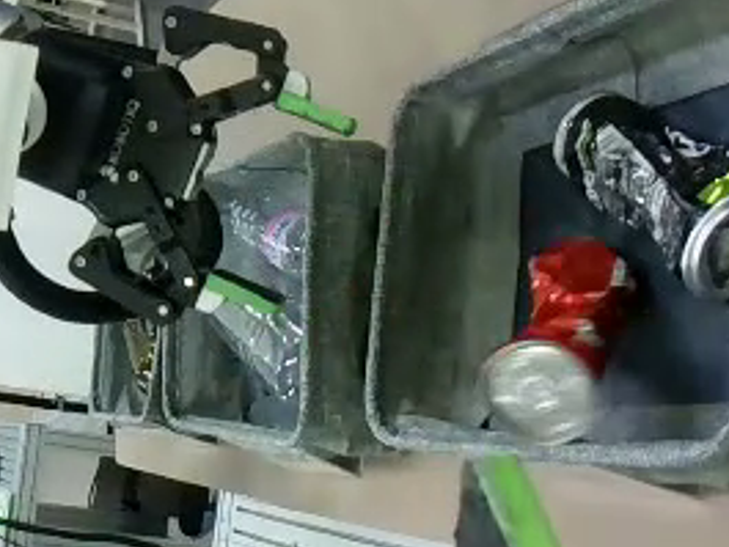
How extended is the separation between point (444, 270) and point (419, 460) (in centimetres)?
14.4

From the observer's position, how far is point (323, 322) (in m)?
0.67

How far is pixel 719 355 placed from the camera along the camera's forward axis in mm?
469

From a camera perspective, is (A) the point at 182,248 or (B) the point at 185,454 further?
(B) the point at 185,454

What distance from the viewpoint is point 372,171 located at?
694 mm

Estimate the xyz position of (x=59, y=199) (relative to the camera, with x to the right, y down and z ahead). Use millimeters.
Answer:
(-144, -35, 458)

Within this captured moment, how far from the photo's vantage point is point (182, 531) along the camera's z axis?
257.6 centimetres

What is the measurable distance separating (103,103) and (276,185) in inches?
15.20

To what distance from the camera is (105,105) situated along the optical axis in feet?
1.44

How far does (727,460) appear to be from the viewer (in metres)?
0.38

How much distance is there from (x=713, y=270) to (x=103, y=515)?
94.56 inches

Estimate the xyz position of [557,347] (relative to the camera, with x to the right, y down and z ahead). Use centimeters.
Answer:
(10.0, 3.8, 50.9)

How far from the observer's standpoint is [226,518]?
1283 millimetres

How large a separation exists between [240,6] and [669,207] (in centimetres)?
79.2

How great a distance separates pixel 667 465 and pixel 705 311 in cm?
11.3

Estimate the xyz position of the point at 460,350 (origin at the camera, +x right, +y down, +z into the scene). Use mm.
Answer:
(62, 49, 632)

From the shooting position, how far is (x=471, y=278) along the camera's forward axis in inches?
25.19

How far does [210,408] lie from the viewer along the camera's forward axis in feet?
2.93

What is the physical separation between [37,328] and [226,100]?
1844 millimetres
